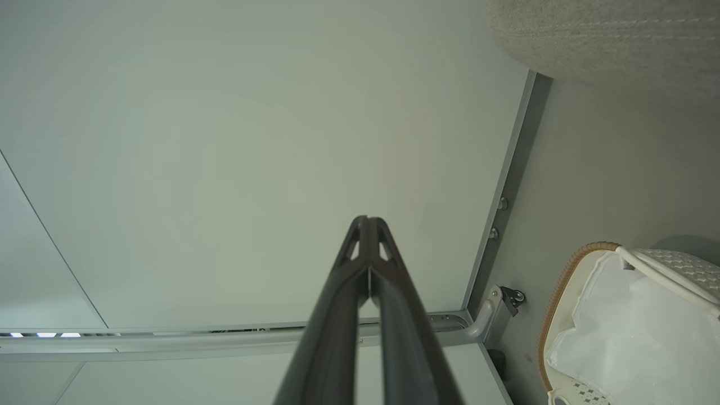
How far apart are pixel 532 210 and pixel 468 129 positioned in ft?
0.90

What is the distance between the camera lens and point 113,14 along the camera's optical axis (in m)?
0.47

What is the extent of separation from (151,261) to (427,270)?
2.534 ft

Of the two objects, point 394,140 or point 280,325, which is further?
point 280,325

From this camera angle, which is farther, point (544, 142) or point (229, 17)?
point (544, 142)

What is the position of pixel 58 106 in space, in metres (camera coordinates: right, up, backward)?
(-0.607, 0.192, -0.522)

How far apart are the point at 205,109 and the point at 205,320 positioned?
0.64 m

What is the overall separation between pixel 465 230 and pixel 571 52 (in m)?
0.62

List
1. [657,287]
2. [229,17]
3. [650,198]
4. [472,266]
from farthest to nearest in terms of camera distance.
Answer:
[472,266] → [229,17] → [650,198] → [657,287]

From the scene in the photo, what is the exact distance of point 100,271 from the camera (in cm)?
71.6

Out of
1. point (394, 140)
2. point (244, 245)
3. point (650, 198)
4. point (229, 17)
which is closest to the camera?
point (650, 198)

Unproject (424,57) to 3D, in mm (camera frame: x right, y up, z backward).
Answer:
(133, 293, -558)

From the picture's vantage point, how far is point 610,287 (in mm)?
395

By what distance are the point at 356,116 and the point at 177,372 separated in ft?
2.75

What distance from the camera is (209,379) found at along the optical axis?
0.73 metres

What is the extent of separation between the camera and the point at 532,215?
2.266 feet

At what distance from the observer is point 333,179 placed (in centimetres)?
66.9

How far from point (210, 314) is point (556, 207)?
981 mm

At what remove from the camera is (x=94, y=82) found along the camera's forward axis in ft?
1.68

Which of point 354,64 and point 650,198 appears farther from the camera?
point 354,64

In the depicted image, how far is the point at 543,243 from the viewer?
657mm

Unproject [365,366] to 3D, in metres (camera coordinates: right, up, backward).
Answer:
(0.017, -0.449, -0.740)

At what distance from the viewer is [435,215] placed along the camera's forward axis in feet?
2.44
